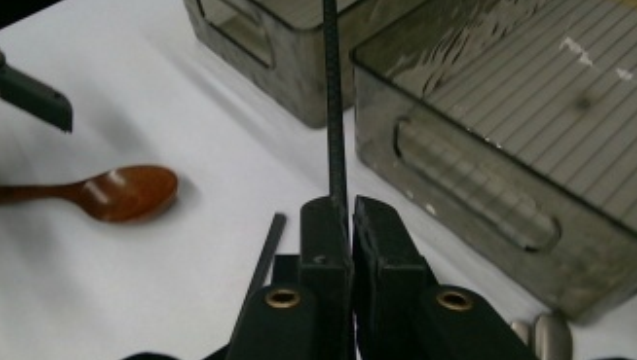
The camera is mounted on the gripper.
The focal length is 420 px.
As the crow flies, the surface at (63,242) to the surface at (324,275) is 23.2 cm.
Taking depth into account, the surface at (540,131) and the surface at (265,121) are 17.1 cm apart.
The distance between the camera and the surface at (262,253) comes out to 22.7 cm.
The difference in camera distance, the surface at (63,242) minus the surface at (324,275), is 17.2 cm.
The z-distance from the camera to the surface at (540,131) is 26.1 cm.
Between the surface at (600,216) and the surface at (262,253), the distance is 15.2 cm.
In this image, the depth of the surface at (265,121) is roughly 28.7 cm.
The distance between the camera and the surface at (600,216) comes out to 14.4 cm.
